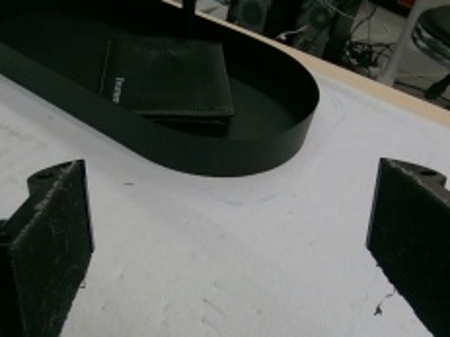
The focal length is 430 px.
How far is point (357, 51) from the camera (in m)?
1.865
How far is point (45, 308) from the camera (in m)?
0.086
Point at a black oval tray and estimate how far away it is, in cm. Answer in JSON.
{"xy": [49, 20], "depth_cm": 39.9}
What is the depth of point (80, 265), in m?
0.111
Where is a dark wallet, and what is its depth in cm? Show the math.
Pixel: (164, 73)
Edge pixels: (103, 75), (229, 84)
Apparent size = √((229 - 103)² + (84 - 75)²) = 126 px
Real size ≈ 9.4 cm
Distance = focal length × real size / apparent size = 430 × 9.4 / 126 = 32.1 cm
